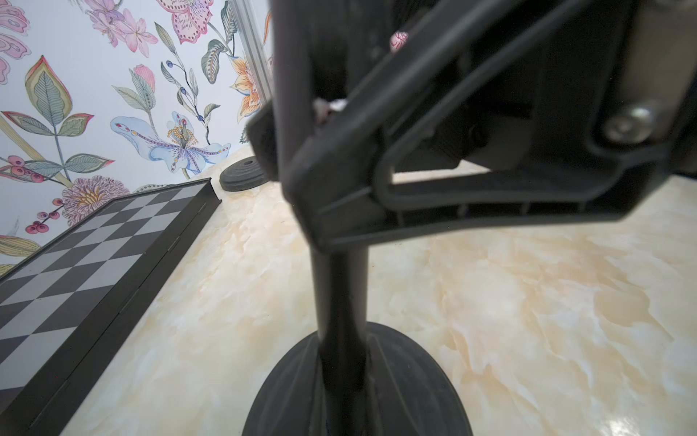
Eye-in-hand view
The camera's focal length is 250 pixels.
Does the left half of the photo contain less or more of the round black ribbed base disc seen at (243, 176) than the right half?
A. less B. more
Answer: B
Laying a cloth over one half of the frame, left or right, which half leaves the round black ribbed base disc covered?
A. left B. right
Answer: A
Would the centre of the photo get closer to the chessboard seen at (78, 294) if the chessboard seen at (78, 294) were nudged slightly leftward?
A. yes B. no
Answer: B
